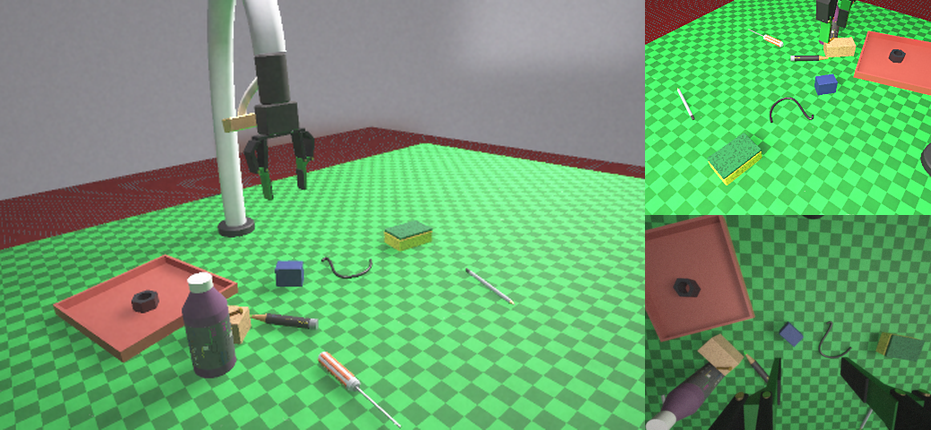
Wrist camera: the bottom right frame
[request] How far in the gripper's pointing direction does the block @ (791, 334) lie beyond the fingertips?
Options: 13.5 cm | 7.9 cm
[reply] 13.5 cm
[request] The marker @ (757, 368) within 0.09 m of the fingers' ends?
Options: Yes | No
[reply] No
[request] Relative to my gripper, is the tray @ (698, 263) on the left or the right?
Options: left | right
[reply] left
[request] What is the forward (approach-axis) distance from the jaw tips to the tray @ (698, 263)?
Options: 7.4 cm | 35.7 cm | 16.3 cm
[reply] 16.3 cm
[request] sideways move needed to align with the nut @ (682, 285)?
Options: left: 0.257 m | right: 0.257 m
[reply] left: 0.257 m
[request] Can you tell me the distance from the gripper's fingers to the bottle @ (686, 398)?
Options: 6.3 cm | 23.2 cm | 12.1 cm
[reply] 23.2 cm
